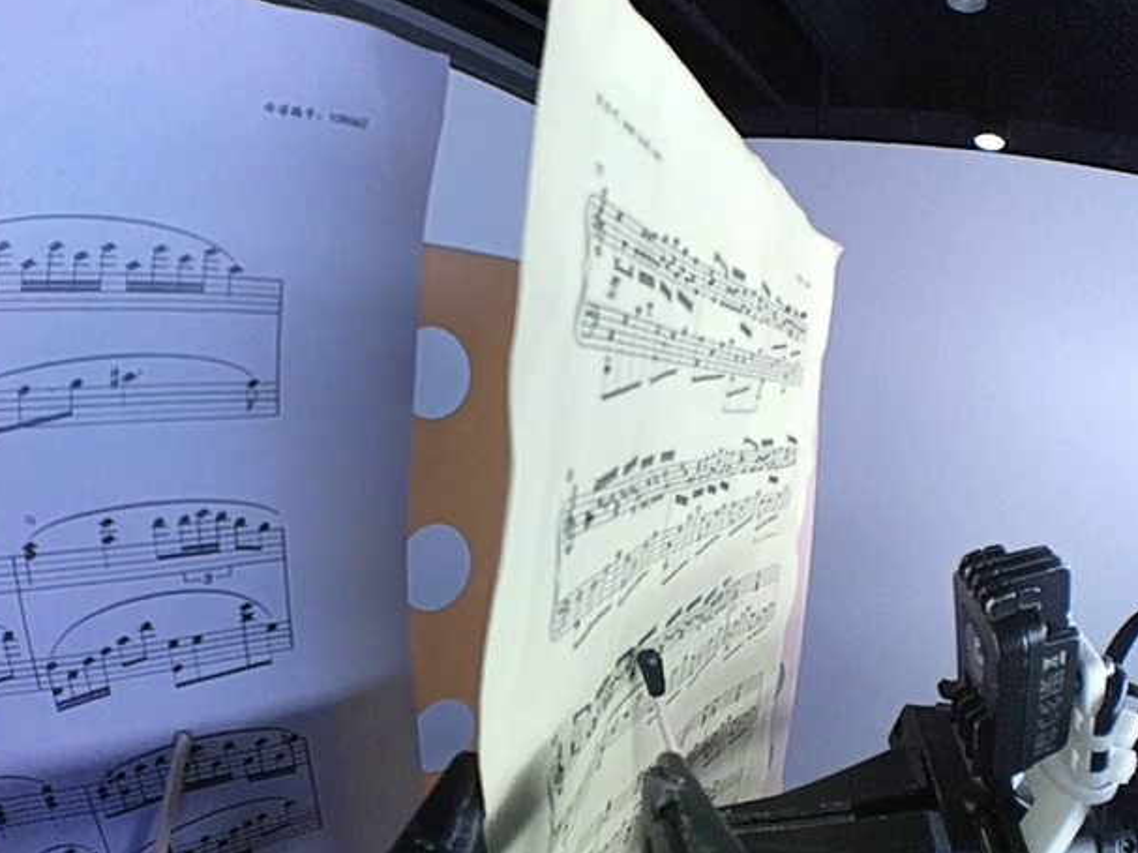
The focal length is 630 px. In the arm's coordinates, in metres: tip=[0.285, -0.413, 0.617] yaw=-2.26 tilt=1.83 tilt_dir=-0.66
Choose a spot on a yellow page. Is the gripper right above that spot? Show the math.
Yellow page: at (679, 456)
Going straight down, the gripper lands at: (569, 779)
Offset right in the image ≈ 0.013 m
Offset up in the image ≈ 0.029 m
Image right, in the arm's axes = (cos(yaw), sin(yaw)) = (cos(-2.26), sin(-2.26)) = (-0.636, -0.772)
Image up, in the arm's axes = (-sin(yaw), cos(yaw)) = (0.772, -0.636)
Move = offset right · image right + offset up · image up = 0.013 · (-0.636, -0.772) + 0.029 · (0.772, -0.636) = (0.014, -0.028) m
Goal = tip + move = (0.285, -0.413) + (0.014, -0.028) = (0.299, -0.441) m
Distance to move = √(0.014² + (-0.028)²) = 0.031 m
Lined up (within 0.02 m)? 0.031 ≥ 0.02, so no
